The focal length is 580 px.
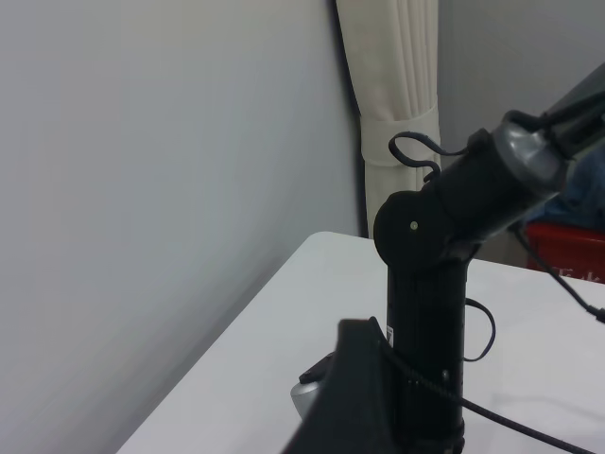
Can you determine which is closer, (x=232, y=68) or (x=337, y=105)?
(x=232, y=68)

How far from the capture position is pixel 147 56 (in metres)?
0.852

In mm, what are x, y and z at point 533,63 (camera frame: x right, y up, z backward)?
(566, 431, -1476)

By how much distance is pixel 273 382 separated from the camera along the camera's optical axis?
0.824 metres

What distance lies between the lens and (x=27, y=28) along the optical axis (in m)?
0.677

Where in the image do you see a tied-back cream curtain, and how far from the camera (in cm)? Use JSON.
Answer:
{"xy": [397, 103], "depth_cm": 143.2}

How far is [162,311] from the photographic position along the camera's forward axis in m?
0.978

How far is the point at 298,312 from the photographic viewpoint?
948mm

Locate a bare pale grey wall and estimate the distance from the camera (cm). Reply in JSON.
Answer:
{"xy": [142, 189], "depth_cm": 88.7}

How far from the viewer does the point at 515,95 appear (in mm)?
1547

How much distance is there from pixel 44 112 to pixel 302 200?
28.65 inches

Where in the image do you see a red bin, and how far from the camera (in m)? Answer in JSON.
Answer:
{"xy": [567, 249], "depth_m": 1.835}

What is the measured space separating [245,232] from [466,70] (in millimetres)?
811

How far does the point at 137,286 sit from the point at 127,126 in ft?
0.818

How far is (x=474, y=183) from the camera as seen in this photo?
1.230 ft

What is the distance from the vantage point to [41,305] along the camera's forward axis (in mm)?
759

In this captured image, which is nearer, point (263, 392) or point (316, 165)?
point (263, 392)

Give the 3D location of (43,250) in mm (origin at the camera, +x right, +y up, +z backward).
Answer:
(-340, -20, -748)

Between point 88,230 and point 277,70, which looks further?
point 277,70

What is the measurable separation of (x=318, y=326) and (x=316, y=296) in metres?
0.077
